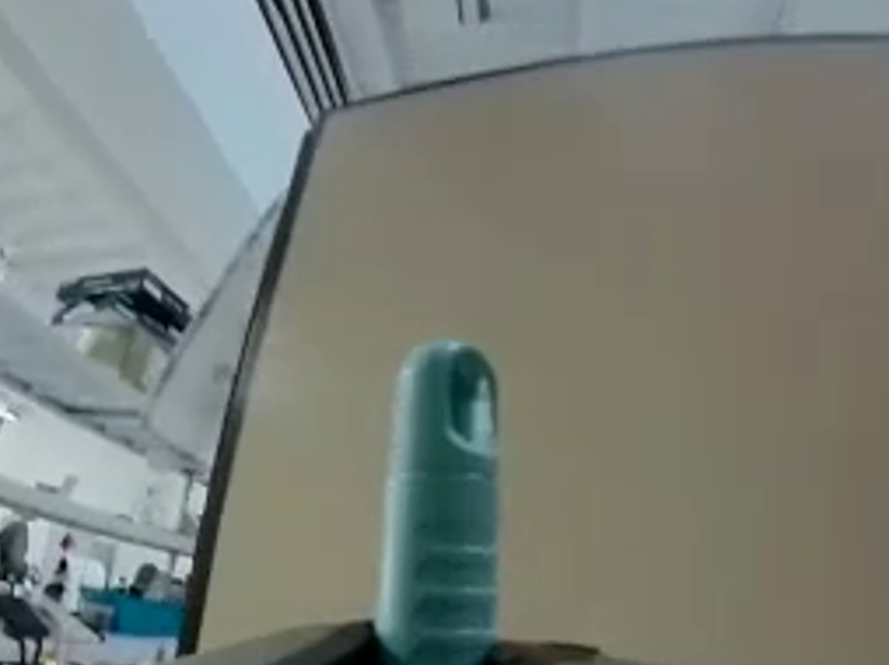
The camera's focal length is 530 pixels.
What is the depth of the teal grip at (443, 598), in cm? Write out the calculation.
True span ≈ 2.2 cm
Edge pixels: (379, 598), (495, 598)
Span in pixels = 495 - 379 = 116 px
Depth = focal length * true span / span in pixels = 530 * 2.2 / 116 = 10.1 cm
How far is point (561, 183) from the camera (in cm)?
40.9
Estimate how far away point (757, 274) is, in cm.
32.3
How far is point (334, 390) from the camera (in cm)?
39.0
